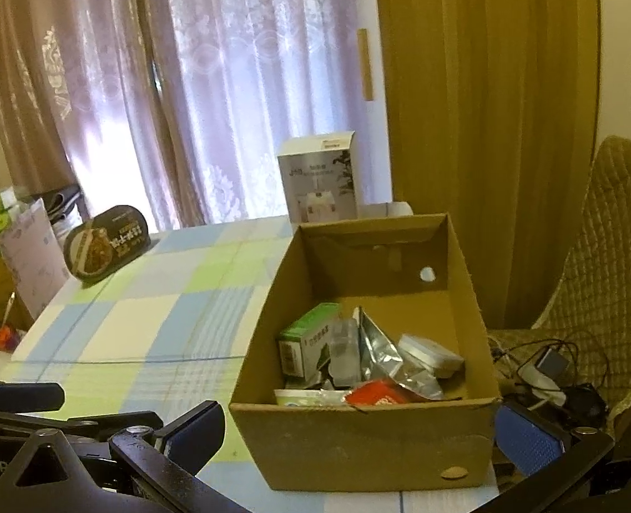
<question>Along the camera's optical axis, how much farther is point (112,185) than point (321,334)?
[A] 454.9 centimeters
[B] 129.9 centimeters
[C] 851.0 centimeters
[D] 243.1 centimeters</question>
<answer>[B]</answer>
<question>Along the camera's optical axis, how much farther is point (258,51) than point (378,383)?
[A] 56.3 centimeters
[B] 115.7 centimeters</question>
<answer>[B]</answer>
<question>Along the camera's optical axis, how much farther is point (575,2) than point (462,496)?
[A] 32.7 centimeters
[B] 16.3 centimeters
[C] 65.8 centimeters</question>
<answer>[A]</answer>
